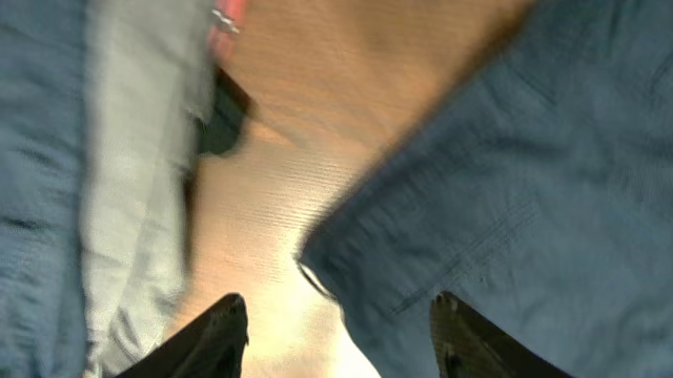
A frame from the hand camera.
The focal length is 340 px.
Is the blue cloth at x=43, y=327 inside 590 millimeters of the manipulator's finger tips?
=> yep
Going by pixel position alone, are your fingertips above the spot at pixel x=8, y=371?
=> yep
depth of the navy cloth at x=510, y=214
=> 252 millimeters
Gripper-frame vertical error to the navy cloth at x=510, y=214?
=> 56 millimeters down
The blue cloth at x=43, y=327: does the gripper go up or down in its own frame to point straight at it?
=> down
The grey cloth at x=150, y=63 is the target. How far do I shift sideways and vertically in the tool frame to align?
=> 116 millimeters left, 50 millimeters up
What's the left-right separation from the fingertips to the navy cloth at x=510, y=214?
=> 127 millimeters right
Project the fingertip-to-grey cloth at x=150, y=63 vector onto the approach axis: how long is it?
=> 152 millimeters
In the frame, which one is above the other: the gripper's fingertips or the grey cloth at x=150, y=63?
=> the grey cloth at x=150, y=63
